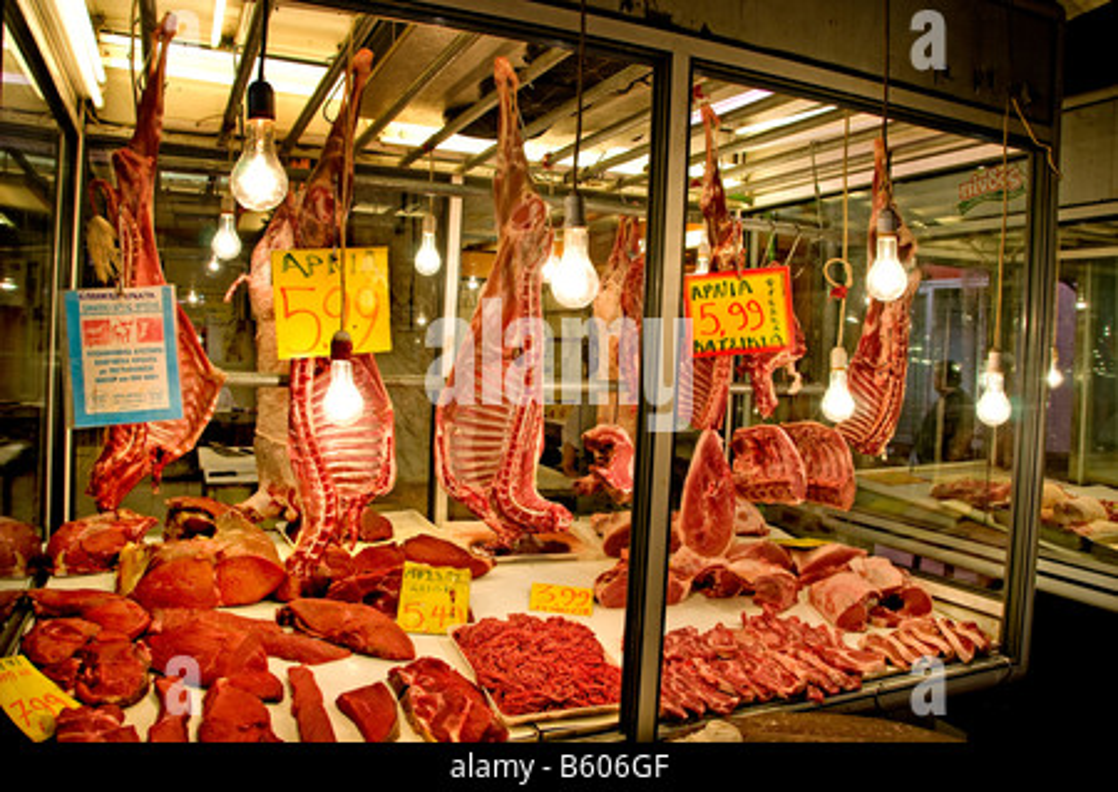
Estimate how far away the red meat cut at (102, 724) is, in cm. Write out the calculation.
Edges: (54, 727), (134, 727)
Physical size ≈ 24.0 cm
Size in the image = 134 − 54 = 80 px
Focal length ≈ 790 px
Distance = focal length × physical size / size in the image = 790 × 24.0 / 80 = 237.0 cm
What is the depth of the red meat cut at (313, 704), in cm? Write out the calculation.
Edges: (298, 665), (319, 743)
Physical size ≈ 26.9 cm
Size in the image = √((319 − 298)² + (743 − 665)²) = 81 px
Distance = focal length × physical size / size in the image = 790 × 26.9 / 81 = 262.4 cm
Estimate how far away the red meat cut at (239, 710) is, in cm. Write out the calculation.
Edges: (197, 740), (281, 740)
Physical size ≈ 26.4 cm
Size in the image = 281 − 197 = 84 px
Distance = focal length × physical size / size in the image = 790 × 26.4 / 84 = 248.3 cm
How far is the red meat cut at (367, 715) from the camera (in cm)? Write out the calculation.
Edges: (338, 710), (398, 710)
Physical size ≈ 20.3 cm
Size in the image = 398 − 338 = 60 px
Distance = focal length × physical size / size in the image = 790 × 20.3 / 60 = 267.3 cm
